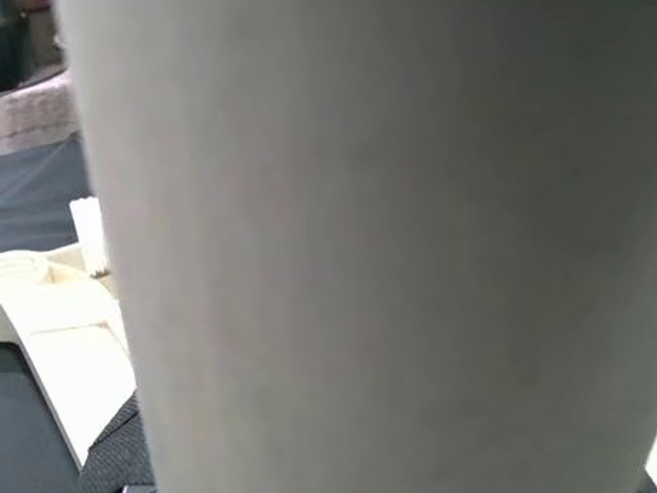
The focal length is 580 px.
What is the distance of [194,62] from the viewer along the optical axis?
3.9 centimetres

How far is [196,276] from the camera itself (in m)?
0.046

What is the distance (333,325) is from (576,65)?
0.024 m

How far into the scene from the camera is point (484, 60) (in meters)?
0.038

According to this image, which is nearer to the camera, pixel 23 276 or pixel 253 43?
pixel 253 43

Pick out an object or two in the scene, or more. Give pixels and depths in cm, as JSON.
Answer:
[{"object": "white table leg", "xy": [394, 243], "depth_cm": 4.2}]

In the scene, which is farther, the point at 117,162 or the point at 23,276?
the point at 23,276

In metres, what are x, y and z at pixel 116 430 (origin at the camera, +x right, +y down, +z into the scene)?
(-0.028, 0.024, 0.075)

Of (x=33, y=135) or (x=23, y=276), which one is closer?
(x=23, y=276)

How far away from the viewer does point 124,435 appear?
7.3 centimetres

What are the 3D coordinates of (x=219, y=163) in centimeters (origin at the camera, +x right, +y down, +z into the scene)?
(-0.8, -0.6, 4.2)

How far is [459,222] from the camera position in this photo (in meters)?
0.042

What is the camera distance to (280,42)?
38mm

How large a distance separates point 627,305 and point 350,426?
24mm

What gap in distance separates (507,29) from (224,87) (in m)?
0.018

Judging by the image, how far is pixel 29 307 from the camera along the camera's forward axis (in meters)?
0.331

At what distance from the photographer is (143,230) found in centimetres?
4.7
